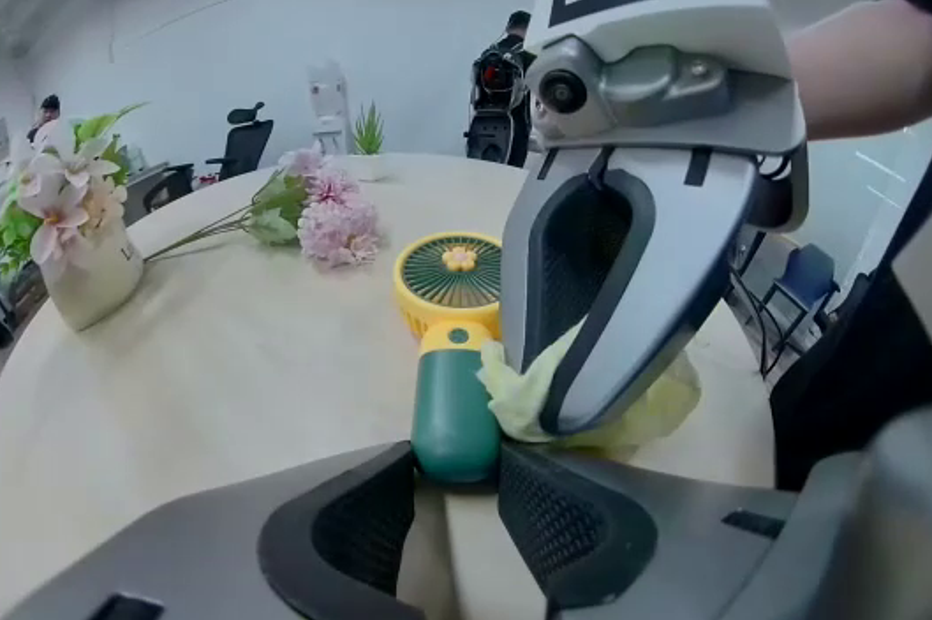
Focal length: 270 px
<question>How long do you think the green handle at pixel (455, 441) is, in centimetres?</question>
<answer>about 4.7 cm</answer>
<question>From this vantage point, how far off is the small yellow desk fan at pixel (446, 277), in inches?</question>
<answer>about 5.2 in</answer>
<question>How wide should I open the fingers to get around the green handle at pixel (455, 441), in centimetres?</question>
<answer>about 2.7 cm</answer>
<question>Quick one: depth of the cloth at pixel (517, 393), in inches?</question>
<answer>about 4.0 in</answer>
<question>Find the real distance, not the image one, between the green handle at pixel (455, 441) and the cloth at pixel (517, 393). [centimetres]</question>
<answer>about 3.4 cm</answer>
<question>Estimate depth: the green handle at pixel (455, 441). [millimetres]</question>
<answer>about 81 mm</answer>
